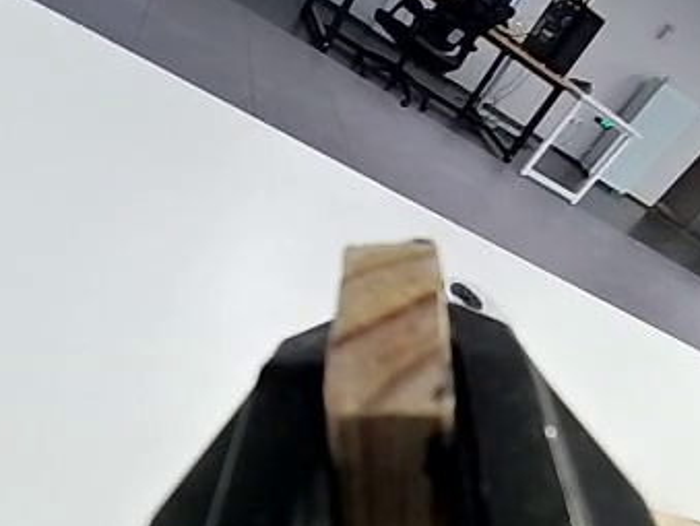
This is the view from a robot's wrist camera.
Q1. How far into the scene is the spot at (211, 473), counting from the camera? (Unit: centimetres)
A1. The camera is 6.3 centimetres from the spot at (211, 473).

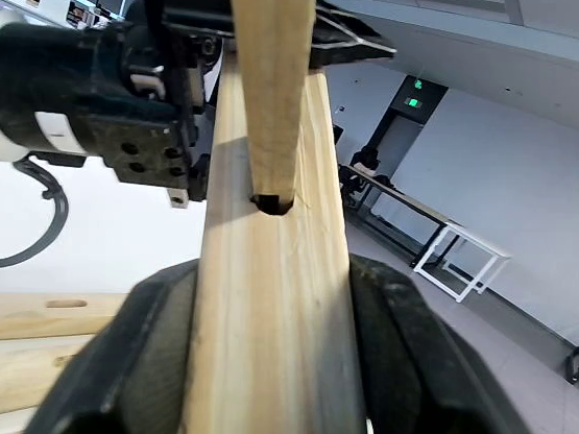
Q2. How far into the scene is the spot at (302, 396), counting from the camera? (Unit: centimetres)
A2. The camera is 7.0 centimetres from the spot at (302, 396).

